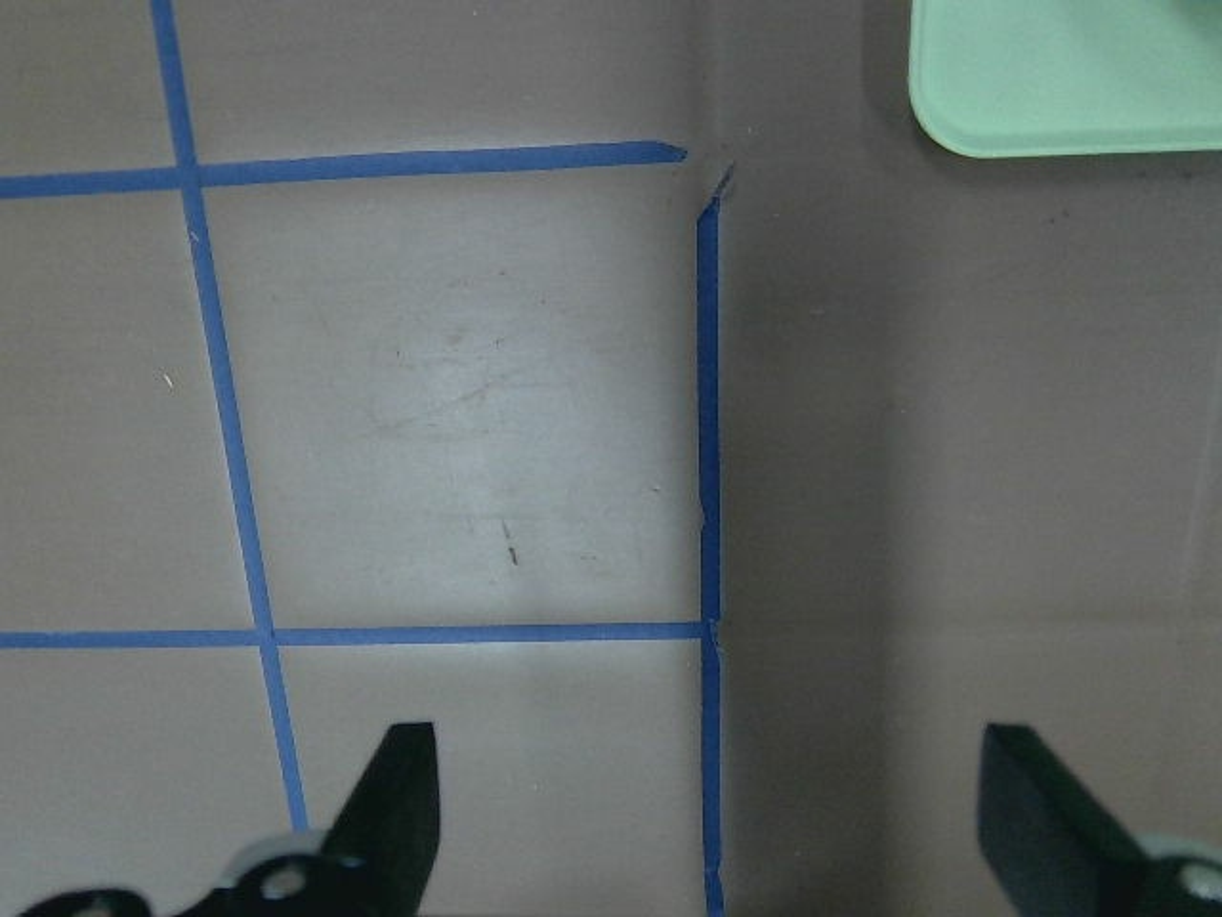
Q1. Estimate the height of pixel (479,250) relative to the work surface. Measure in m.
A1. 0.000 metres

